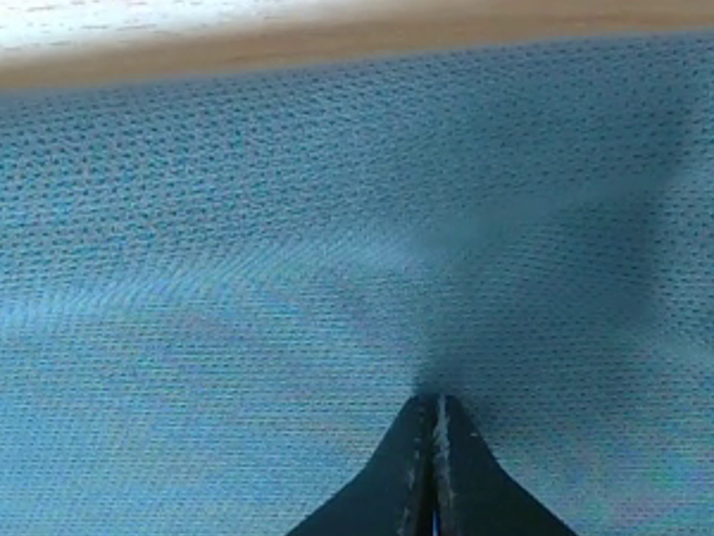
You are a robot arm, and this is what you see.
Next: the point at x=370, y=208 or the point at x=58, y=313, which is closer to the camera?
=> the point at x=370, y=208
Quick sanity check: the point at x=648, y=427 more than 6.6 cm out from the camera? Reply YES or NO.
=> YES
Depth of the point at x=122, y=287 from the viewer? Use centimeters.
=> 14.1 cm
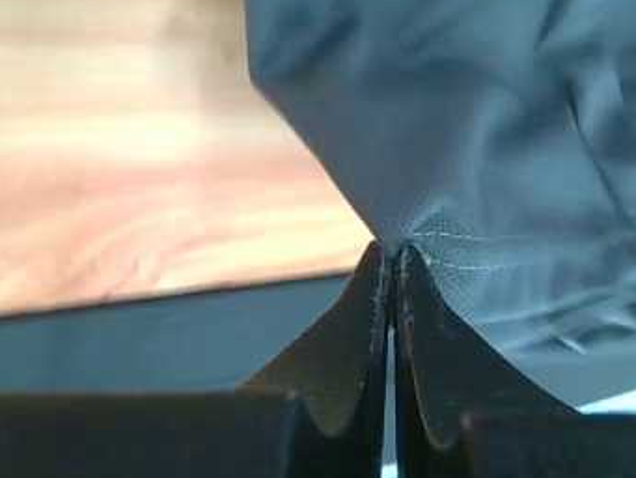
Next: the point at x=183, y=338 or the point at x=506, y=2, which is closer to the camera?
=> the point at x=506, y=2
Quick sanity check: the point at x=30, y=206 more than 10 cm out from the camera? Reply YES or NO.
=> YES
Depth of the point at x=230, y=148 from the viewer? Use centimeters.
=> 21.2 cm
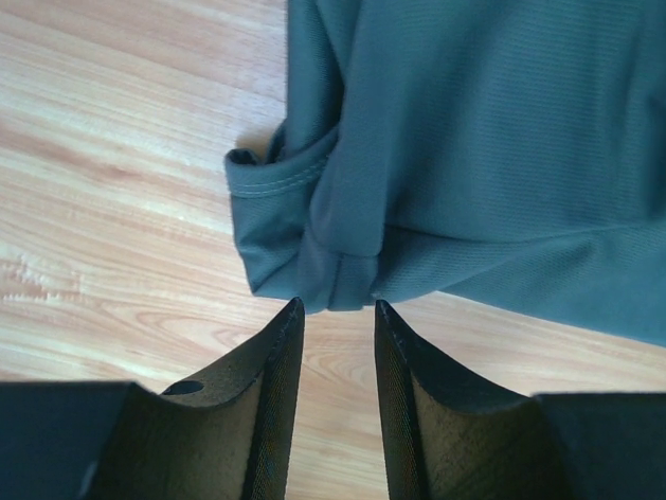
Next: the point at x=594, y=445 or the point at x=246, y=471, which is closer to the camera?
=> the point at x=594, y=445
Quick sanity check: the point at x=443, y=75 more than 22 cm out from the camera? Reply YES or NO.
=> NO
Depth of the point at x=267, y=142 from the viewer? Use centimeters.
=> 16.1 cm
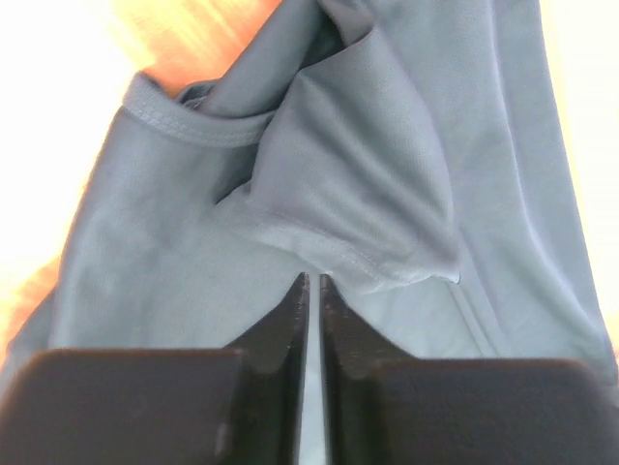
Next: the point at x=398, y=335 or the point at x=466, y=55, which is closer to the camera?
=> the point at x=466, y=55
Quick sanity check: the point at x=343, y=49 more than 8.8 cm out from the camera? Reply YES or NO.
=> YES
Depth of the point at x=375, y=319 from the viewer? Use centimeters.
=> 24.7 cm
